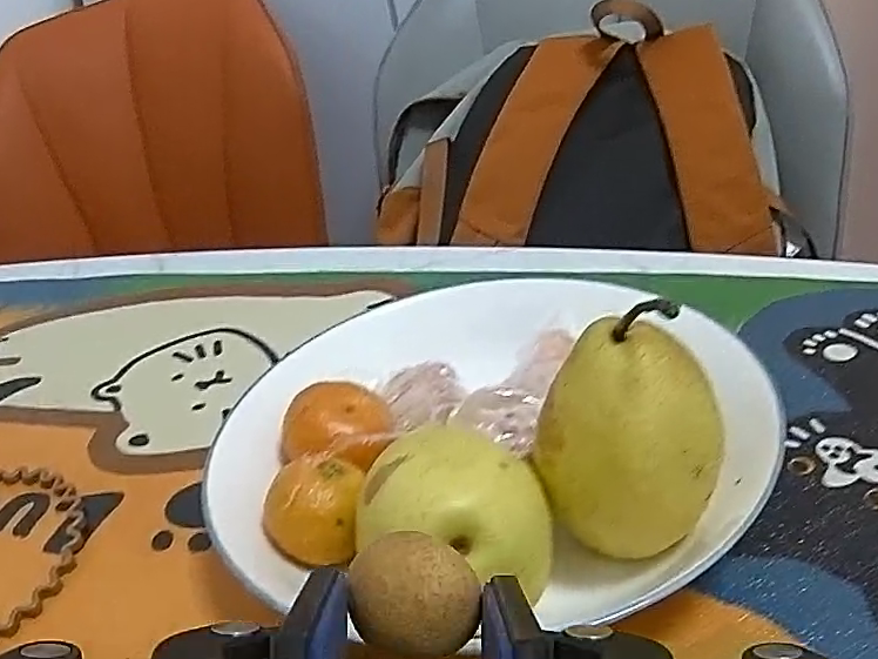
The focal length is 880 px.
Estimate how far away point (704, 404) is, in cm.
25.0
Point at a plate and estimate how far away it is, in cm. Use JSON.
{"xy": [748, 358], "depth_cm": 31.0}
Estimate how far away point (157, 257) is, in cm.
61.4
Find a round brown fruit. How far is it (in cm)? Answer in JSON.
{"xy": [416, 593], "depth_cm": 13.8}
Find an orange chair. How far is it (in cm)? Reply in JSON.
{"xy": [149, 135], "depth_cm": 109.8}
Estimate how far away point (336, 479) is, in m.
0.295
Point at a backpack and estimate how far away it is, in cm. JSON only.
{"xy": [595, 147], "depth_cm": 70.2}
